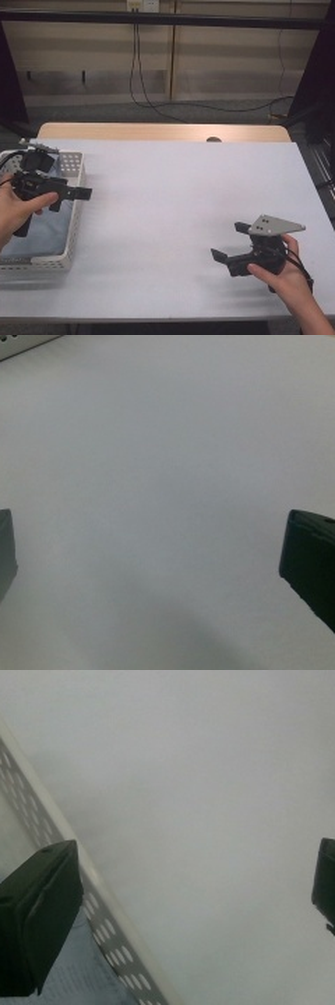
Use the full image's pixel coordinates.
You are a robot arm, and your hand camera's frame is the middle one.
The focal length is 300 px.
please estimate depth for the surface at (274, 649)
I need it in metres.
0.139
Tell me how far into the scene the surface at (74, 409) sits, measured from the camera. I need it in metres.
0.261
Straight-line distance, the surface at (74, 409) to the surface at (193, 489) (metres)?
0.138
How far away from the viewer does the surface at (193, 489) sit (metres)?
0.200
